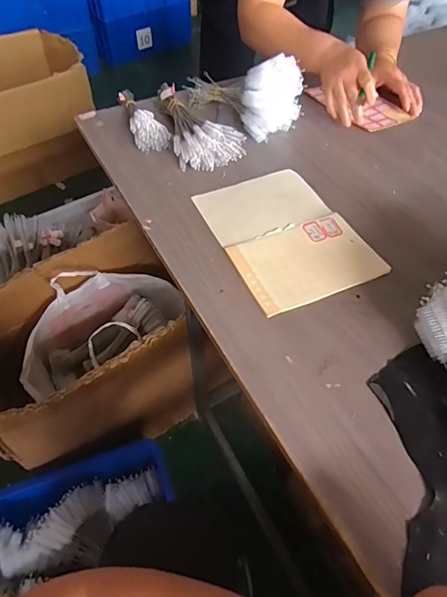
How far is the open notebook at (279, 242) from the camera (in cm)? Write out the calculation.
Opposite edges: (192, 198), (390, 271)
Real span ≈ 30.3 cm
Span in pixels = √((390 − 192)² + (271 − 198)²) = 211 px
Focal length ≈ 410 px
Distance = focal length × real span / span in pixels = 410 × 30.3 / 211 = 58.9 cm
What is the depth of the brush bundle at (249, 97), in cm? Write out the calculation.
Opposite edges: (189, 105), (302, 74)
Real span ≈ 22.2 cm
Span in pixels = √((302 − 189)² + (105 − 74)²) = 117 px
Distance = focal length × real span / span in pixels = 410 × 22.2 / 117 = 77.8 cm
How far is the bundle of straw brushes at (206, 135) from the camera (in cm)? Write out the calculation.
Opposite edges: (158, 94), (245, 155)
Real span ≈ 19.3 cm
Span in pixels = √((245 − 158)² + (155 − 94)²) = 106 px
Distance = focal length × real span / span in pixels = 410 × 19.3 / 106 = 74.7 cm
